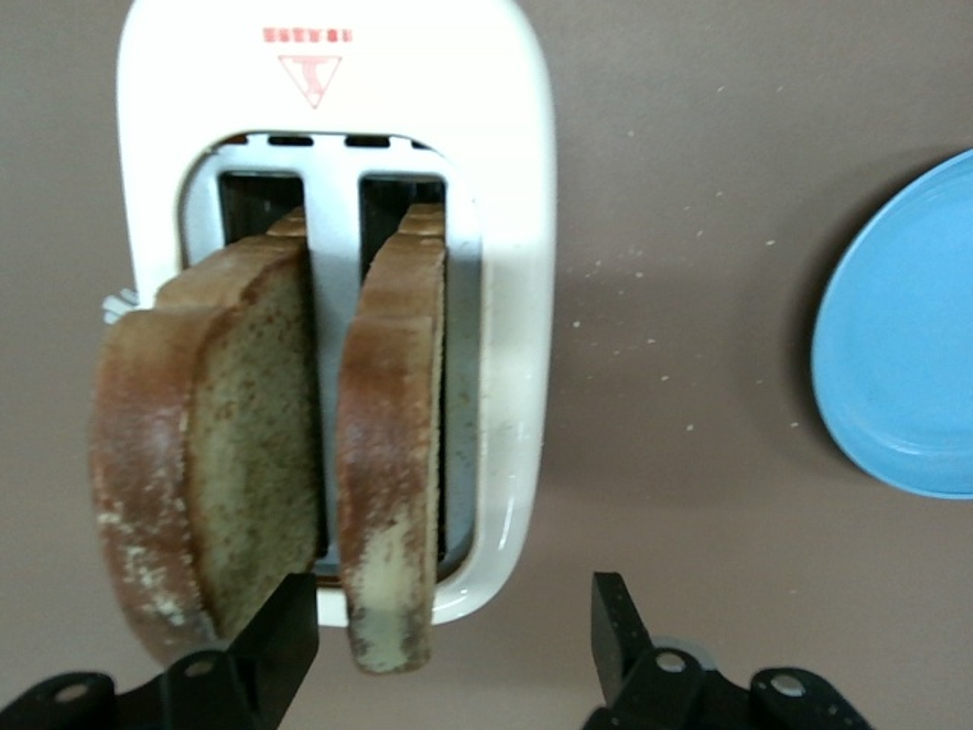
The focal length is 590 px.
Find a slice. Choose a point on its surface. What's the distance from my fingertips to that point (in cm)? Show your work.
Where the fingertips would meet: at (454, 594), depth ≈ 16.4 cm
Slice: at (389, 379), depth ≈ 11.6 cm
Forward = object depth − fingertip depth = 11.6 − 16.4 = -4.8 cm
Right of the fingertips ≈ -1.0 cm
Down from the fingertips ≈ -6.1 cm
Distance = √(forward² + right² + down²) = √((-4.8)² + (-1.0)² + (-6.1)²) = 7.8 cm
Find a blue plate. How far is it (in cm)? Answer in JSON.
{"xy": [893, 330], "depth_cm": 33.0}
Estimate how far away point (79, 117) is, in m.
0.315
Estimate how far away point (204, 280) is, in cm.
14.2
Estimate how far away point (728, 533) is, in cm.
38.0
